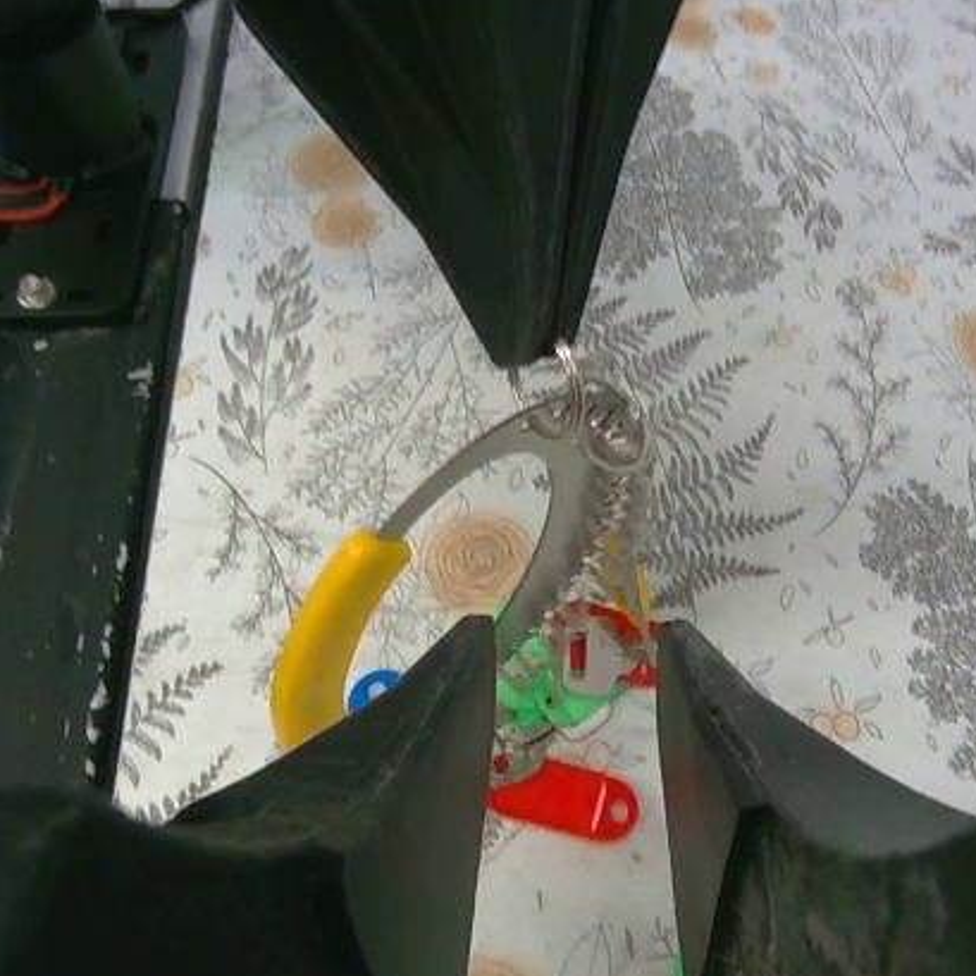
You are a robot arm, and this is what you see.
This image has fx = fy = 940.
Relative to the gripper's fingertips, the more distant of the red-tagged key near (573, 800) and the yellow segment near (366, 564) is the red-tagged key.
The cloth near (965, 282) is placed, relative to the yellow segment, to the right in this shot.
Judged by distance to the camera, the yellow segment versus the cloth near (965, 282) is closer.
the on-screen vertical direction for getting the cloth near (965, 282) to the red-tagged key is down
